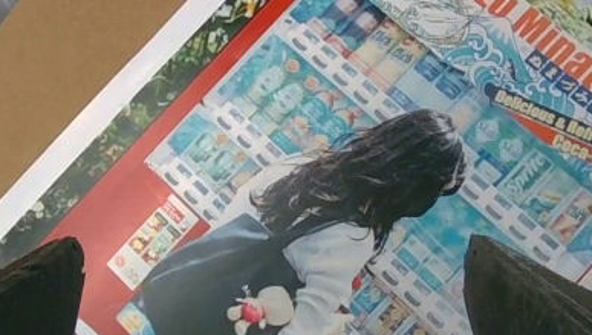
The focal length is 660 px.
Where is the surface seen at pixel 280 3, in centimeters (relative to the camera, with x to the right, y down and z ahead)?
(-0.7, -7.5, 30.4)

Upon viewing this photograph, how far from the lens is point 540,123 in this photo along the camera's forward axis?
10.92 inches

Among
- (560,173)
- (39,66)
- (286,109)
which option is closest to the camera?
(560,173)

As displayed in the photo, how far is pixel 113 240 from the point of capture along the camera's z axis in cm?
29.4

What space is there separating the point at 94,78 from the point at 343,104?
0.119m

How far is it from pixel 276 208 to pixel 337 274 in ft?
0.126

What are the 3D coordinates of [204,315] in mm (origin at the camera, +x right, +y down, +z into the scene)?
(-40, 64, 282)

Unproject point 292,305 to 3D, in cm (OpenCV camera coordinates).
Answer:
(-0.1, 5.8, 27.8)

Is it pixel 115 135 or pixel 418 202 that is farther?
pixel 115 135

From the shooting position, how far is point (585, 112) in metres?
0.276

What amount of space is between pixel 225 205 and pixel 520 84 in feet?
0.447

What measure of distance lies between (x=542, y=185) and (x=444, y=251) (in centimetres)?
4.8

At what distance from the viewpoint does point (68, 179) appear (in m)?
0.302

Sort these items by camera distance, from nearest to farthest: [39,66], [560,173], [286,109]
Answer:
1. [560,173]
2. [286,109]
3. [39,66]

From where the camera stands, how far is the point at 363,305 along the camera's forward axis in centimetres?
27.4

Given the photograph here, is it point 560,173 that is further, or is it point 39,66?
point 39,66

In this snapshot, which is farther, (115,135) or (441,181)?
(115,135)

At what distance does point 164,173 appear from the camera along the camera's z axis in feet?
0.973

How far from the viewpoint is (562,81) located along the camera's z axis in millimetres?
280

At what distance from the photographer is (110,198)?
0.977 feet

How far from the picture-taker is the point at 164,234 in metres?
0.291

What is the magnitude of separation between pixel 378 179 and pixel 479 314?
0.478 feet

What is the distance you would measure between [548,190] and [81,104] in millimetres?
211
